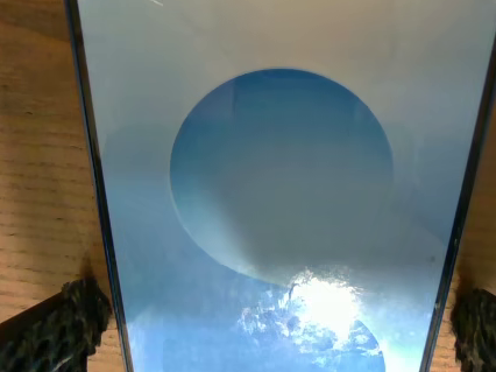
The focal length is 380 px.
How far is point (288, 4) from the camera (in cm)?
6.3
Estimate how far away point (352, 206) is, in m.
0.076
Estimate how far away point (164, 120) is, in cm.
7.0
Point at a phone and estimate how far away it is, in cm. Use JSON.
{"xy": [287, 83], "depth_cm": 6.8}
